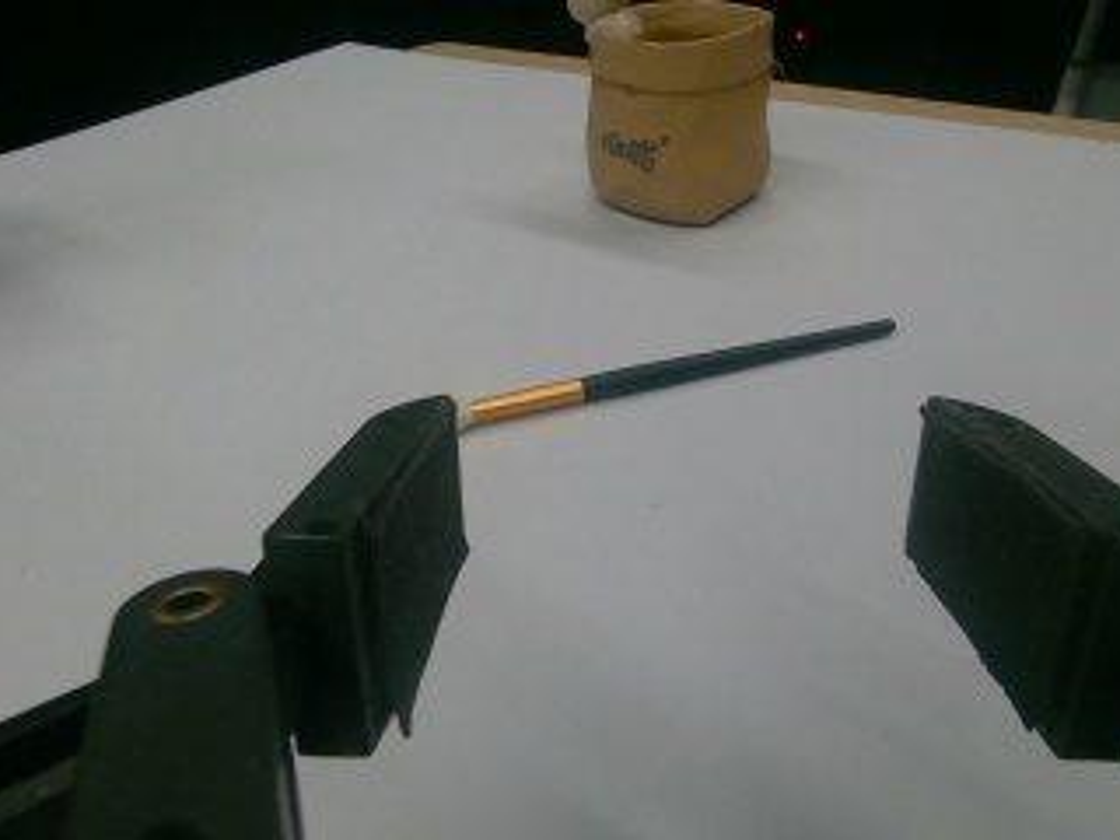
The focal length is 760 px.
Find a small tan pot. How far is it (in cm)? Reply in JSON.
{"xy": [677, 113], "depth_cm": 30.6}
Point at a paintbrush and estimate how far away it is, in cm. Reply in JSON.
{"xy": [663, 376], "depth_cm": 24.8}
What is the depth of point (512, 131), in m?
0.463
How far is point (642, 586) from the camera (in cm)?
18.9
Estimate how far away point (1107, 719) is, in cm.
7.0
